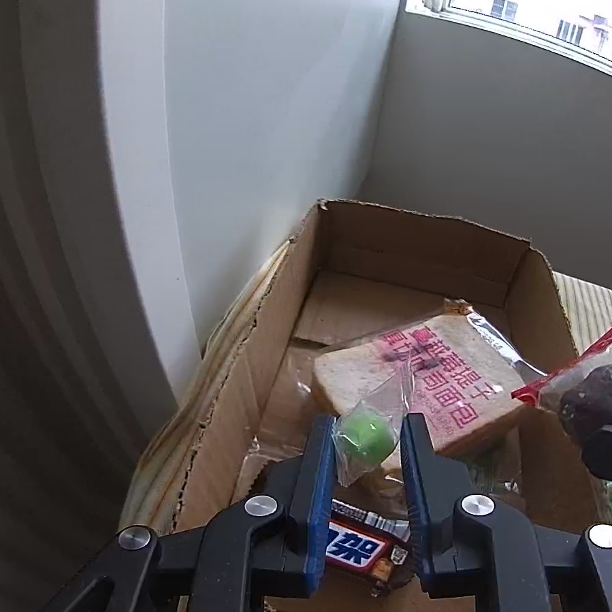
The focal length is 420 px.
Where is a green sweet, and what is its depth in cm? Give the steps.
Position in the image: (367, 438)
Opposite edges: (359, 459), (376, 412)
Size in the image = sqrt((376 - 359)**2 + (459 - 412)**2) = 50 px
Physical size ~ 1.4 cm
Distance = focal length * physical size / size in the image = 420 * 1.4 / 50 = 11.8 cm
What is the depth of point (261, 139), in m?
0.242
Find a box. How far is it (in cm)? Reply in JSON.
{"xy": [359, 269], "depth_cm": 31.6}
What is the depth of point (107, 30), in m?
0.079
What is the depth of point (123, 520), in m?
0.164
